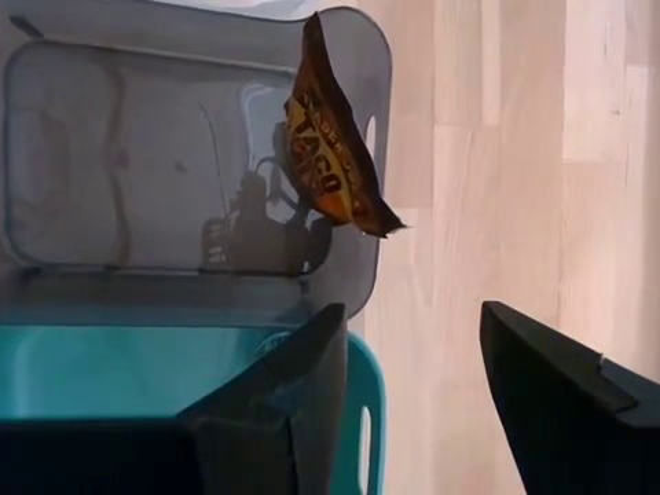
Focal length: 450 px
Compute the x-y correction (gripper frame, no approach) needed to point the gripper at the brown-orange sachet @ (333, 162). left by 2.7 cm, up by 2.6 cm
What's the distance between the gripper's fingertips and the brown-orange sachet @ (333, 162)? 8.8 cm
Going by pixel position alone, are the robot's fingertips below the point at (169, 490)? no
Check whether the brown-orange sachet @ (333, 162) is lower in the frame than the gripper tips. no
